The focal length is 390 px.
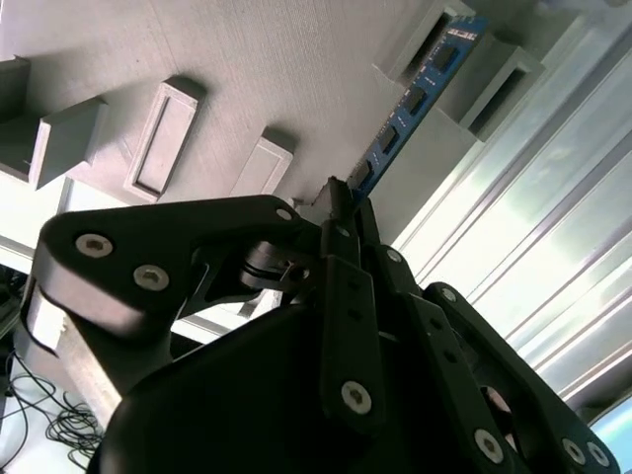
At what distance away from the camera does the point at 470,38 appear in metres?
0.132

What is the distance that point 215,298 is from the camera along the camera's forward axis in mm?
106

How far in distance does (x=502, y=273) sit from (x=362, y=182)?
12.7cm

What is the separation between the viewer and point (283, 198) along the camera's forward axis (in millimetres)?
201

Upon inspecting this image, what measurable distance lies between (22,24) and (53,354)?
158 mm

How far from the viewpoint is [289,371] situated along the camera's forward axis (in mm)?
73

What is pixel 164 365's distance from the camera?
0.233 feet

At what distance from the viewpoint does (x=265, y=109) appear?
17.8 cm

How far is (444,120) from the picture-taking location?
7.05 inches

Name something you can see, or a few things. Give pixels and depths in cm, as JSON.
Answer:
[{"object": "grey fixture", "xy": [178, 114], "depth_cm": 17.0}]

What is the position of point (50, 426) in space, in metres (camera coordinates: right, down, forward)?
(-0.997, 0.727, 1.462)

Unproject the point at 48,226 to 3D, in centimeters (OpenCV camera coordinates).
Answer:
(-5.1, -0.1, 7.4)

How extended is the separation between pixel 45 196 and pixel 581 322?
0.330 m

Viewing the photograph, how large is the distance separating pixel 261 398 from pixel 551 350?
26.4 cm

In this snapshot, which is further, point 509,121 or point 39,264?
point 509,121

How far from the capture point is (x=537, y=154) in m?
0.193

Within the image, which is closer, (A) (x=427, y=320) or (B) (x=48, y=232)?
(B) (x=48, y=232)

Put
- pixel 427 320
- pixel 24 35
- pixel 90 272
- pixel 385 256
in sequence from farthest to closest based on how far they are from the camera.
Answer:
1. pixel 24 35
2. pixel 385 256
3. pixel 427 320
4. pixel 90 272
